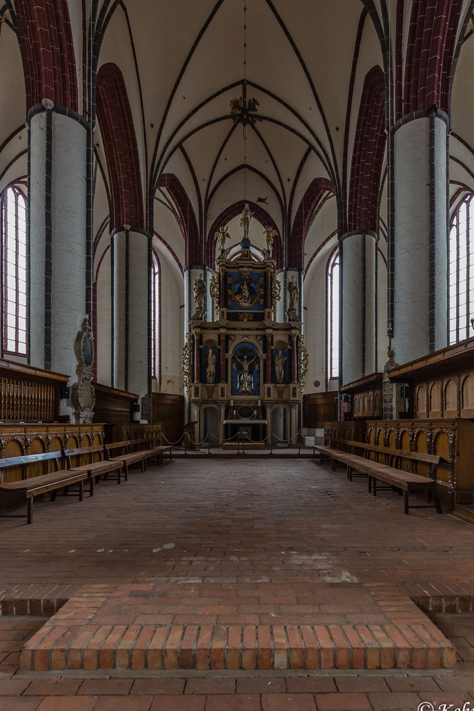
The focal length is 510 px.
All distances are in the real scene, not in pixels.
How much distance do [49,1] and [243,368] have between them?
12.8 meters

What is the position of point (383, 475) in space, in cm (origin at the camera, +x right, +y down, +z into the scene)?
(175, 143, 606)

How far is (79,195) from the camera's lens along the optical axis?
1160cm

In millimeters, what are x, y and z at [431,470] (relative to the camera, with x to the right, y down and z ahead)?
(2302, 1353, 5975)

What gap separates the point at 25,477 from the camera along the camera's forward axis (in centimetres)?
645

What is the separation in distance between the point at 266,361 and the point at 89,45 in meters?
11.9

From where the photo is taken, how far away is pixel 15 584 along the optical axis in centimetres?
326

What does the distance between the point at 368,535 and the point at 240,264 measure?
55.7 ft

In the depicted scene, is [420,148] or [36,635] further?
[420,148]

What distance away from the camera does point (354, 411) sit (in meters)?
16.3

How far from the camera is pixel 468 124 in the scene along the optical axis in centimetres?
1857

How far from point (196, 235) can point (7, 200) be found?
8.59 meters

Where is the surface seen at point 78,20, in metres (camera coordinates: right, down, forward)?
(-3.77, -7.96, 12.01)

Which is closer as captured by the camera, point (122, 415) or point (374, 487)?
point (374, 487)

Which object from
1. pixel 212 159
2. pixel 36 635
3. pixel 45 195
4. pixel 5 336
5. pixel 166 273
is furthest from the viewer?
pixel 166 273

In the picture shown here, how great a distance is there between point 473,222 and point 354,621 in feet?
75.8

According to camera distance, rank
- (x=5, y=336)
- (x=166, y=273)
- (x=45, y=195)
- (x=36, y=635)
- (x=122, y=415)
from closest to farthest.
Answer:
1. (x=36, y=635)
2. (x=45, y=195)
3. (x=122, y=415)
4. (x=5, y=336)
5. (x=166, y=273)

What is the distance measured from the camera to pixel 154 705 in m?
2.17

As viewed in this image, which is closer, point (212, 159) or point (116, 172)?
point (116, 172)

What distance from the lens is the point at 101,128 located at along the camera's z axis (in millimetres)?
17269

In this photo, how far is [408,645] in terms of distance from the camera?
2465 mm

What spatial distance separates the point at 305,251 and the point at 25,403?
2285 cm

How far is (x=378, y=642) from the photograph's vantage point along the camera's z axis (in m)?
2.47
